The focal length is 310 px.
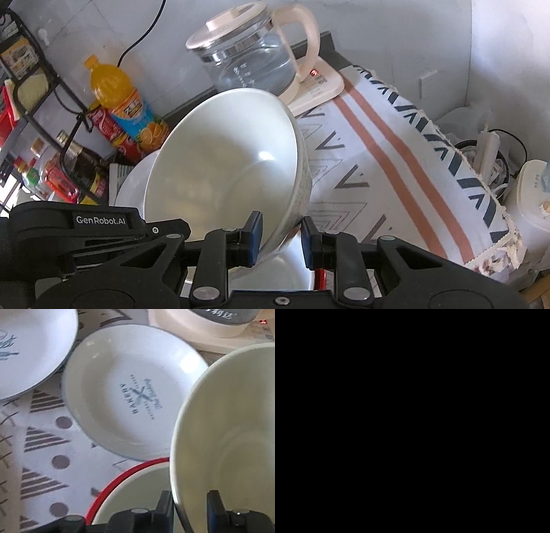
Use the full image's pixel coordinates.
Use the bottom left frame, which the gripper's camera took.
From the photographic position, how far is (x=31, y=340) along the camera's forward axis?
1.159ft

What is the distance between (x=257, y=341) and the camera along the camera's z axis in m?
0.42

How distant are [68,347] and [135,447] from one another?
0.423 ft

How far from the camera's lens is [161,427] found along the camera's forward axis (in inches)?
13.31

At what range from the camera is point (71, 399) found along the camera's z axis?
0.30 metres

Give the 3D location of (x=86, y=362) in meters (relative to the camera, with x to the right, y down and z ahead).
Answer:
(-0.058, -0.065, 0.335)

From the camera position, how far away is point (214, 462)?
184 mm

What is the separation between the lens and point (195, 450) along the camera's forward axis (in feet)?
0.54

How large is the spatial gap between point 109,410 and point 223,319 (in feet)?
0.60

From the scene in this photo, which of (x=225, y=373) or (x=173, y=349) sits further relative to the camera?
(x=173, y=349)

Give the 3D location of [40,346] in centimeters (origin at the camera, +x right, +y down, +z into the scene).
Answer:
(-12.1, -8.9, 35.1)

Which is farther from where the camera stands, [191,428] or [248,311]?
[248,311]

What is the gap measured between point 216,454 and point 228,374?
0.171ft

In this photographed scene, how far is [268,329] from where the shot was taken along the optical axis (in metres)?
0.44

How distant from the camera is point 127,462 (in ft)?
1.02

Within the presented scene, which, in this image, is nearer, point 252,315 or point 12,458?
point 12,458
